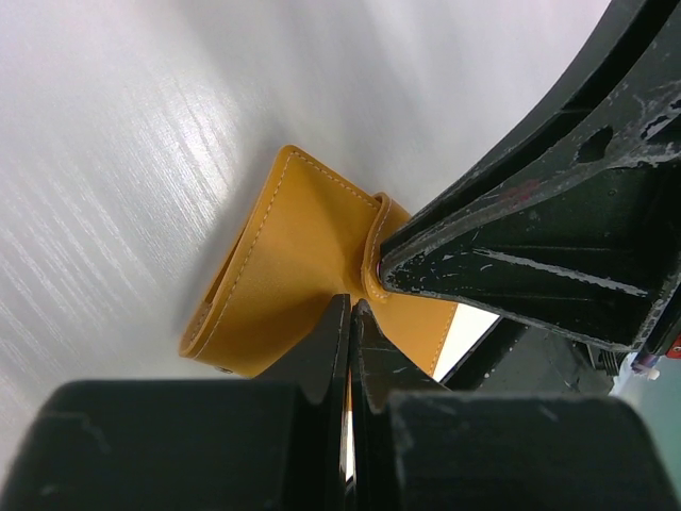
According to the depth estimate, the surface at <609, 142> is 8.9 centimetres from the camera.
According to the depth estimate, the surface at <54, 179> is 11.1 centimetres from the camera.
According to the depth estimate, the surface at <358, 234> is 15.1 centimetres from the camera.
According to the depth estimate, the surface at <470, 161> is 20.5 centimetres from the camera.
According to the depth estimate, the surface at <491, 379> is 23.0 centimetres from the camera.
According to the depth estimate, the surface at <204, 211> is 13.4 centimetres from the camera.
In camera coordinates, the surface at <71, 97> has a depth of 11.1 centimetres.
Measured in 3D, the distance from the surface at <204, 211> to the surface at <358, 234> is 5.3 centimetres.
